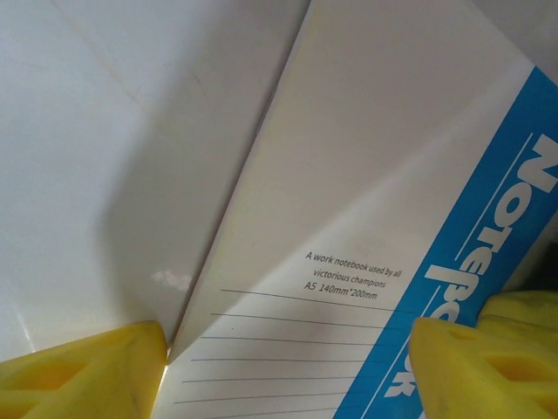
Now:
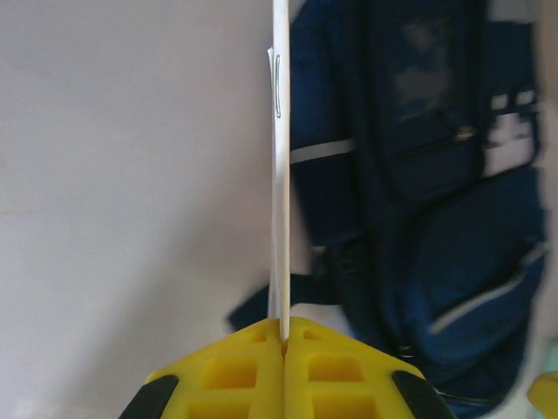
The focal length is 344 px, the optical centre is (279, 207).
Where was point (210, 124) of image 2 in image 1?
out of view
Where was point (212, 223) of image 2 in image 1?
[475, 127]
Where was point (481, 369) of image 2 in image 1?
out of view
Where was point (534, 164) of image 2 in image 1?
out of view
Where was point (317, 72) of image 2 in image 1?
out of view
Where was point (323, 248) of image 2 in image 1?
out of view
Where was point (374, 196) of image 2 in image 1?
out of view
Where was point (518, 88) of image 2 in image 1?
out of view
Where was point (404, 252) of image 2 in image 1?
out of view
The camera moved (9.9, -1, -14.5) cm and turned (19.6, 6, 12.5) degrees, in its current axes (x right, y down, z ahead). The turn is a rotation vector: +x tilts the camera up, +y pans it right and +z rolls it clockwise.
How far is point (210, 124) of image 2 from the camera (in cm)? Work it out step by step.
In image 1: out of view, so can't triangulate
Depth ≈ 26.2 cm
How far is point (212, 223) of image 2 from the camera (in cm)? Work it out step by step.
In image 1: (475, 127)
Lens distortion: small
Without the rotation = (475, 127) rotated by (-19.6, -6, -12.5) degrees = (416, 213)
Disparity in x = 416 − 212 = 204 px
Pixels from centre = 416 − 279 = 137 px
Depth = (focal length × move right − pixels from centre × move ahead) ÷ disparity = (344 × 9.9 − 137 × (-14.5)) ÷ 204 = (3405.6 − (-1986.5)) ÷ 204 = 5392.1 ÷ 204 = 26.4 cm
